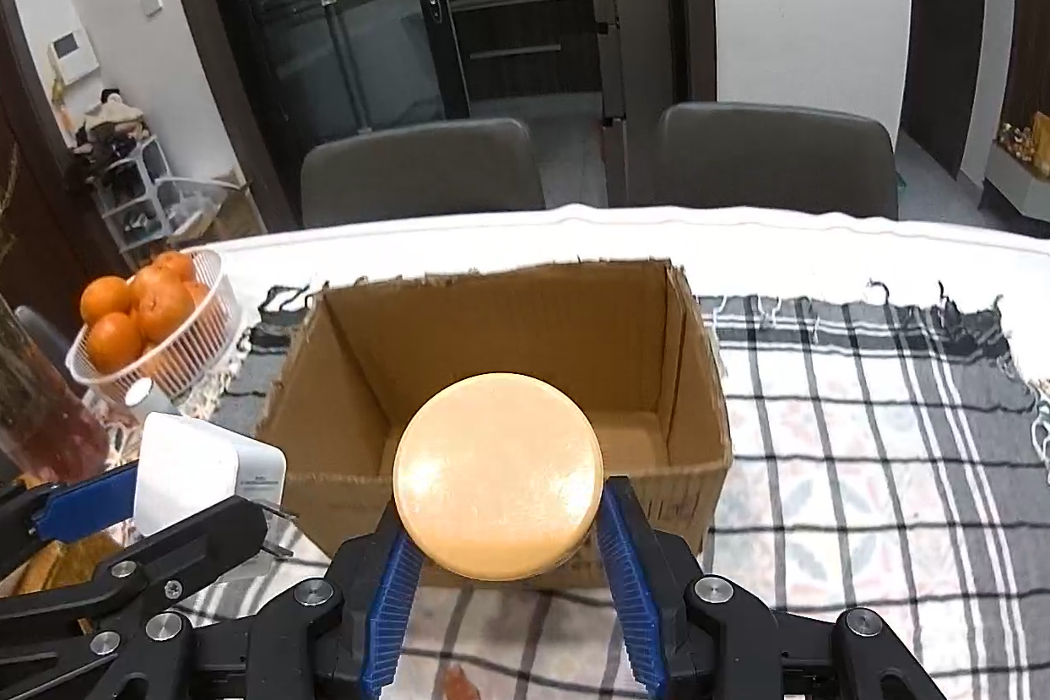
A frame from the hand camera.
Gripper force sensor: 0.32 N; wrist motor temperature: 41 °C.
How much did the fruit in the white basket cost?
The photo can't tell us what the fruit cost.
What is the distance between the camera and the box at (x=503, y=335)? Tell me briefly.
35.2 cm, roughly.
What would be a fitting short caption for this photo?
Robot grippers above a cloth-covered table
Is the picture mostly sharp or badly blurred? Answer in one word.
Sharp
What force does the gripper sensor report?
0.32 N
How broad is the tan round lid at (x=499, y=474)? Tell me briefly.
roughly 3.9 cm
